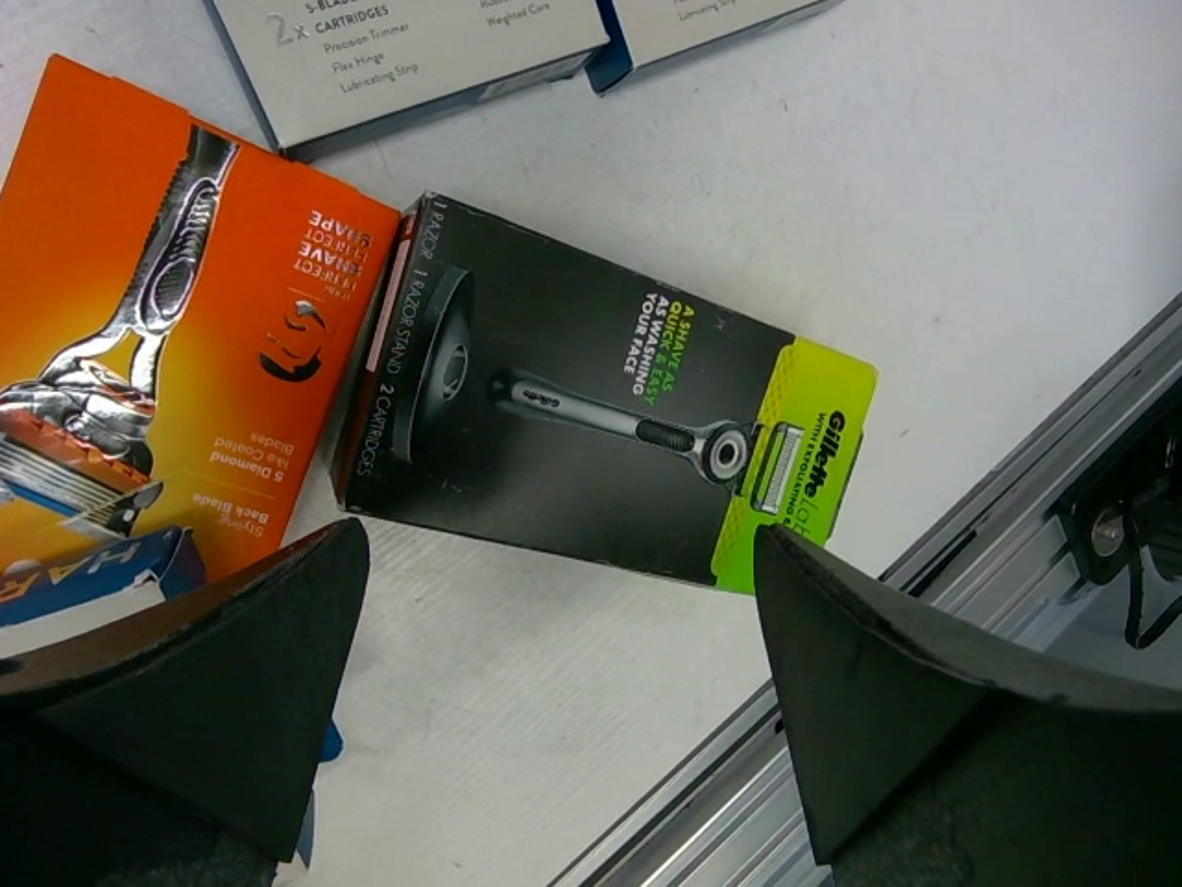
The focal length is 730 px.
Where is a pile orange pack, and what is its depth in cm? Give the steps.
Pixel: (191, 276)
Edge pixels: (69, 551), (228, 134)
Size in the image = sqrt((228 - 69)^2 + (551 - 134)^2) = 446 px
Real size: about 13.1 cm
Distance from the camera = focal length * real size / size in the image = 730 * 13.1 / 446 = 21.4 cm
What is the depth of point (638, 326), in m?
0.237
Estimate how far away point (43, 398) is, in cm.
20.4
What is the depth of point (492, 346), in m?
0.220
